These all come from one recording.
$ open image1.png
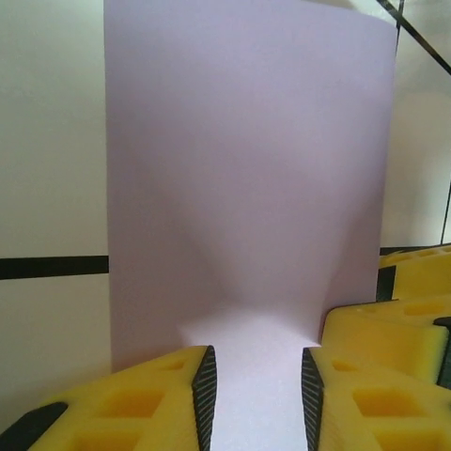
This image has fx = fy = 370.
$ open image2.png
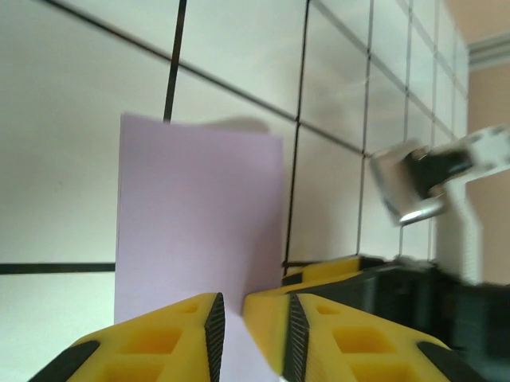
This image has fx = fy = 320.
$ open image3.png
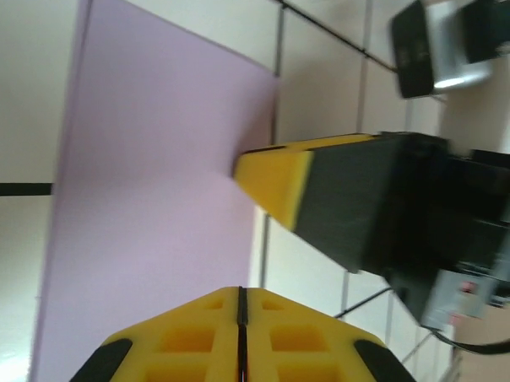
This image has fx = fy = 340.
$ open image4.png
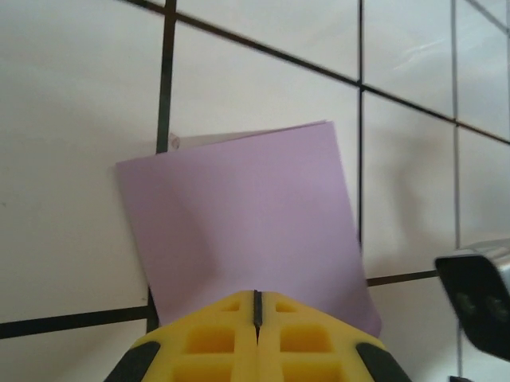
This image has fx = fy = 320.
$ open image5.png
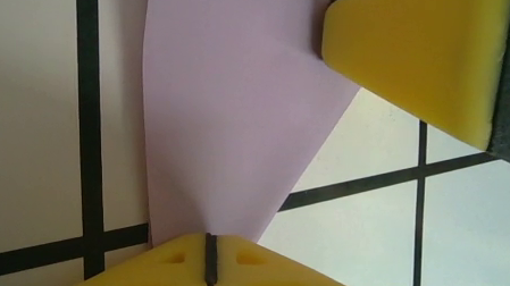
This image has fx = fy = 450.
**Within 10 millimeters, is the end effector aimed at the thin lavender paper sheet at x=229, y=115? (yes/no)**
no

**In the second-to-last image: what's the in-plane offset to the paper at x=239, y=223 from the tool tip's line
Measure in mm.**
left 7 millimeters and up 9 millimeters

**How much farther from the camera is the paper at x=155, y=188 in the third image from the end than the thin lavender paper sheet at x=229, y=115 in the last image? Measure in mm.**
37 millimeters

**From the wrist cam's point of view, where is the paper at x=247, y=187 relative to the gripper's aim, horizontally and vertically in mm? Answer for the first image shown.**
left 3 millimeters and up 35 millimeters

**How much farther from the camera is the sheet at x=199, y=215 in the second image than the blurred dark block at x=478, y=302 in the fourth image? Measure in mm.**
39 millimeters

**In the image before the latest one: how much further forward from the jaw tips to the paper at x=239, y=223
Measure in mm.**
32 millimeters

